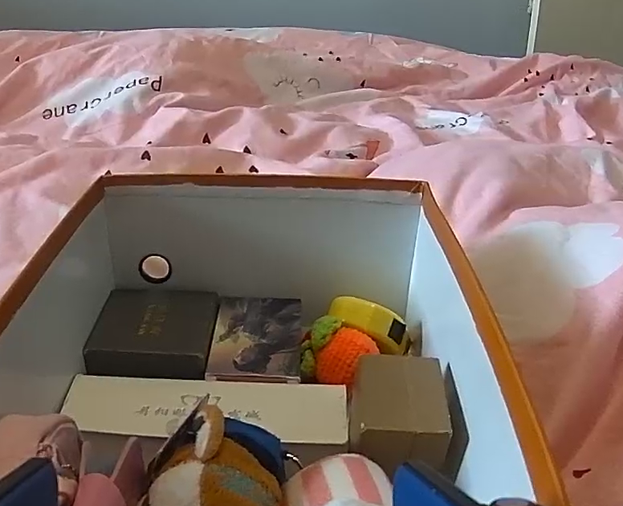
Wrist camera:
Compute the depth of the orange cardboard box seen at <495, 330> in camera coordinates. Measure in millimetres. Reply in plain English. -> The range from the camera to the orange cardboard box seen at <495, 330> is 246 millimetres.
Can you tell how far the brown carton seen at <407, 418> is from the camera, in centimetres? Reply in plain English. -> From the viewpoint of this photo, the brown carton seen at <407, 418> is 27.5 centimetres away.
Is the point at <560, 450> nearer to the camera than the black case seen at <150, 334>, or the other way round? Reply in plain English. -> Between the black case seen at <150, 334> and the point at <560, 450>, the one closer to the camera is the point at <560, 450>.
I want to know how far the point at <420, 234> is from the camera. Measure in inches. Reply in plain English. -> The point at <420, 234> lies at roughly 15.6 inches from the camera.
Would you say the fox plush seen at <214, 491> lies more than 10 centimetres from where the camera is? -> yep
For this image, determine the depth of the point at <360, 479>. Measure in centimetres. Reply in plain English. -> The estimated depth of the point at <360, 479> from the camera is 23.4 centimetres.
